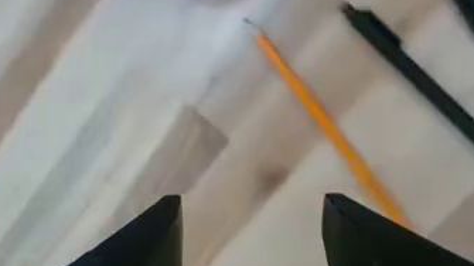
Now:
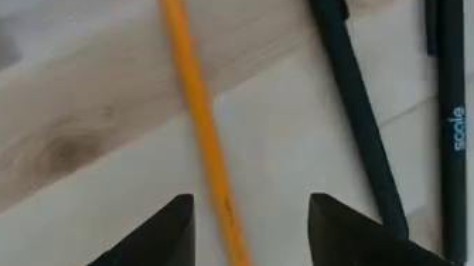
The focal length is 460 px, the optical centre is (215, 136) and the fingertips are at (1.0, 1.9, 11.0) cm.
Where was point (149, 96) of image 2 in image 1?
[301, 134]
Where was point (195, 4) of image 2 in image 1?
[307, 76]
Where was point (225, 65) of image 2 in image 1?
[338, 101]
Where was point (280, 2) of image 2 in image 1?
[357, 52]
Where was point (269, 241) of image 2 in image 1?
[413, 196]
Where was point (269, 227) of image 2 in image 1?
[408, 187]
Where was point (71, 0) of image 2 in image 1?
[244, 102]
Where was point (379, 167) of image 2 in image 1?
[471, 125]
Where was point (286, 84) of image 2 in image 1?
[383, 96]
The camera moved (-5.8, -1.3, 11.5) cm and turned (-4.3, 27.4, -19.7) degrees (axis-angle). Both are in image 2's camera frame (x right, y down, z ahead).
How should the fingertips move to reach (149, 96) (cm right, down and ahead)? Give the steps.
In image 1: (301, 134)
Lens distortion: small
Corrected for the turn = (301, 134) rotated by (4.3, -27.4, 19.7) degrees = (82, 90)
Parallax in x = 82 - 149 = -67 px
Pixels from centre = 82 - 215 = -133 px
Depth = (focal length · move right - pixels from centre · move ahead) / parallax = (460 · (-5.8) - (-133) · 11.5) / (-67) = (-2668 - (-1529.5)) / (-67) = -1138.5 / (-67) = 17.0 cm
Right of the camera = (x - centre x) · depth / focal length = (149 - 215) · 17.0 / 460 = -2.4 cm
Down from the camera = (y - centre y) · depth / focal length = (96 - 136) · 17.0 / 460 = -1.5 cm
From the fingertips = (right, down, depth) - fingertips = (-2.4, -1.5, 17.0) - (1.0, 1.9, 11.0) = (-3.4, -3.4, 6.0) cm
Between the fingers? no
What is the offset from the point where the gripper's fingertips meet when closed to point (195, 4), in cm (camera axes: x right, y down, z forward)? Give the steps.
In image 1: (307, 76)
Lens distortion: small
Corrected for the turn = (307, 76) rotated by (4.3, -27.4, 19.7) degrees = (108, 37)
Parallax in x = 108 - 195 = -87 px
Pixels from centre = 108 - 215 = -107 px
Depth = (focal length · move right - pixels from centre · move ahead) / parallax = (460 · (-5.8) - (-107) · 11.5) / (-87) = (-2668 - (-1230.5)) / (-87) = -1437.5 / (-87) = 16.5 cm
Right of the camera = (x - centre x) · depth / focal length = (195 - 215) · 16.5 / 460 = -0.7 cm
Down from the camera = (y - centre y) · depth / focal length = (4 - 136) · 16.5 / 460 = -4.7 cm
From the fingertips = (right, down, depth) - fingertips = (-0.7, -4.7, 16.5) - (1.0, 1.9, 11.0) = (-1.7, -6.6, 5.5) cm
Between the fingers? no
